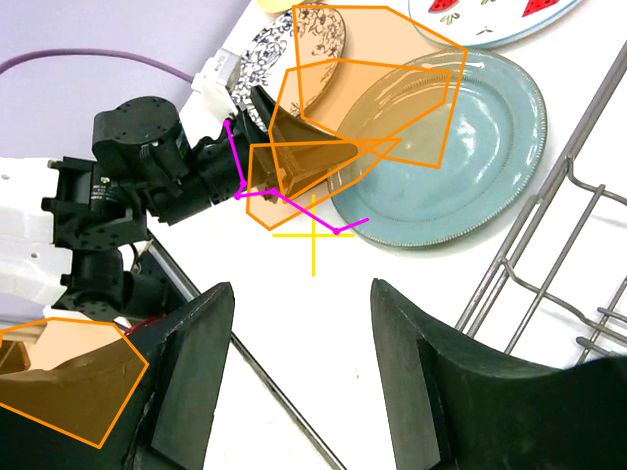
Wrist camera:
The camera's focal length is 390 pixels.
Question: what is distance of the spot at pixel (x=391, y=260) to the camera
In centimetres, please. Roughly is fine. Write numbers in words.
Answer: Thirty-nine centimetres

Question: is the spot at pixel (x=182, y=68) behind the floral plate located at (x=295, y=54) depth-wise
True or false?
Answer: True

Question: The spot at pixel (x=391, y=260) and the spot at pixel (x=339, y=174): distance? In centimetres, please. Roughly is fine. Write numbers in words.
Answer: Twelve centimetres

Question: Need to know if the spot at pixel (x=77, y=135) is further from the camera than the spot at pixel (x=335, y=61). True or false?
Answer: True

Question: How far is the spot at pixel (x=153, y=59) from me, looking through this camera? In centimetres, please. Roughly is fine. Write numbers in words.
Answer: Sixty-nine centimetres

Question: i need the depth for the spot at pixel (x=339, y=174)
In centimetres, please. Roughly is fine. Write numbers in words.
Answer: Forty-four centimetres

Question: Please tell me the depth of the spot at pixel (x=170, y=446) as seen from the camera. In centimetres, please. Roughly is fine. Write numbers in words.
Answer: Eight centimetres

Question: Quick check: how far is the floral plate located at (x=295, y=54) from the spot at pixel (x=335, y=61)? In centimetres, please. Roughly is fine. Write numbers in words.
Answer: Nine centimetres

